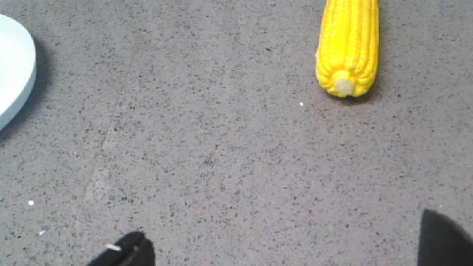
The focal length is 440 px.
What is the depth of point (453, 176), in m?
0.322
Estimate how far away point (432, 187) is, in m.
0.316
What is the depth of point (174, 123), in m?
0.353
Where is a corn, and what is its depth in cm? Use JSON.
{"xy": [347, 52], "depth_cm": 33.9}
